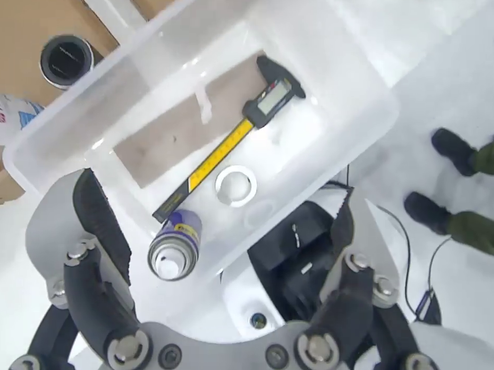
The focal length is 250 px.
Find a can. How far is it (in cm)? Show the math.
Pixel: (174, 249)
Endpoints: (158, 233), (197, 258)
Span in pixels = √((197 - 158)² + (258 - 233)²) = 46 px
Real span ≈ 4.1 cm
Distance from the camera = focal length · real span / span in pixels = 250 · 4.1 / 46 = 22.3 cm
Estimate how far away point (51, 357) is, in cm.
7.1
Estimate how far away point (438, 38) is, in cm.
31.8
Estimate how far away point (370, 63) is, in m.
0.214
